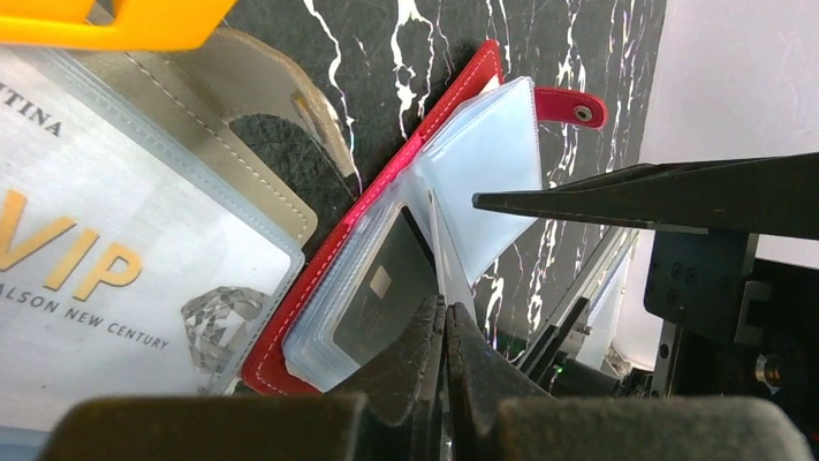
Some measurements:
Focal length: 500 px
The distance from the fingertips to the red card holder at (570, 106) is 115 mm.
Along where the gripper points, the separation between its tips and the dark grey VIP card at (397, 281) is 27 mm.
The silver-white VIP card at (133, 272) lies roughly 81 mm from the fingertips.
Compared with the jaws, the dark grey VIP card at (397, 281) is off to the left.
